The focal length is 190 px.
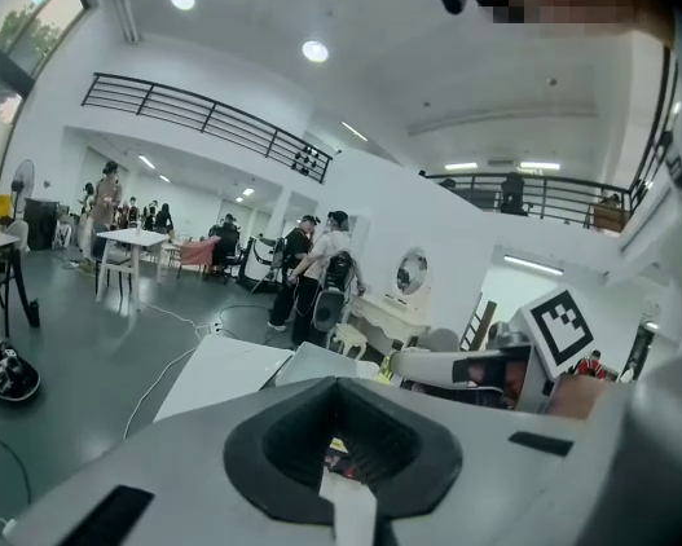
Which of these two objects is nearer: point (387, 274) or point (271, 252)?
point (387, 274)

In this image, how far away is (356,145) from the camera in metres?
6.38

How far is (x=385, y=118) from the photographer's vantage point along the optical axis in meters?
5.15

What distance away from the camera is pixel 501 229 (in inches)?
130.94

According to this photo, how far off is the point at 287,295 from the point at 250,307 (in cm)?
84.8

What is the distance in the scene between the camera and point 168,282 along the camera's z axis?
8.234ft

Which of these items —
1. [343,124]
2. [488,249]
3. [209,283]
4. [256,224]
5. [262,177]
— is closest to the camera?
[488,249]

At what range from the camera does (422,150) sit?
638.2cm

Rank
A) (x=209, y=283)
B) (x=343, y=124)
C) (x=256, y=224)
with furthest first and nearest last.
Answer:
(x=256, y=224)
(x=343, y=124)
(x=209, y=283)

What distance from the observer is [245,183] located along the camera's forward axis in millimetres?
4489

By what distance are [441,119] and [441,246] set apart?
513.0cm

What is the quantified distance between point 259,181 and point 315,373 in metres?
4.86

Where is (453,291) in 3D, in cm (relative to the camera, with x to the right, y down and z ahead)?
(129.0, 20.1, 208.1)

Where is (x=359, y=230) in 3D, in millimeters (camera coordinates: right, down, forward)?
(298, -691, 3184)

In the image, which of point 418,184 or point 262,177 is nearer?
point 418,184

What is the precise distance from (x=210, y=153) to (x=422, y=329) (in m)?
4.80

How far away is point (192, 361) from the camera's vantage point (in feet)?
1.46

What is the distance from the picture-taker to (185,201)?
5644 millimetres

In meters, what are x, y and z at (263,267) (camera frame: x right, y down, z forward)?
(-1.465, -0.122, 3.546)

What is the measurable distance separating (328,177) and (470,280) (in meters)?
4.00

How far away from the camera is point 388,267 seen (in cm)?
282.3

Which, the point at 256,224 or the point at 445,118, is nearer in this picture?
the point at 445,118

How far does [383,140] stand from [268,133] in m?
3.93
